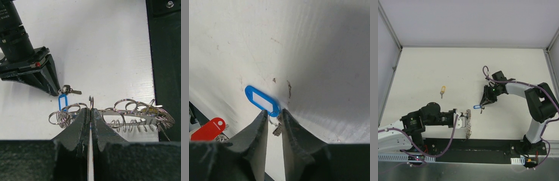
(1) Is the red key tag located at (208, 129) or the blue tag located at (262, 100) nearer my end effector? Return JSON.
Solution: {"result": "blue tag"}
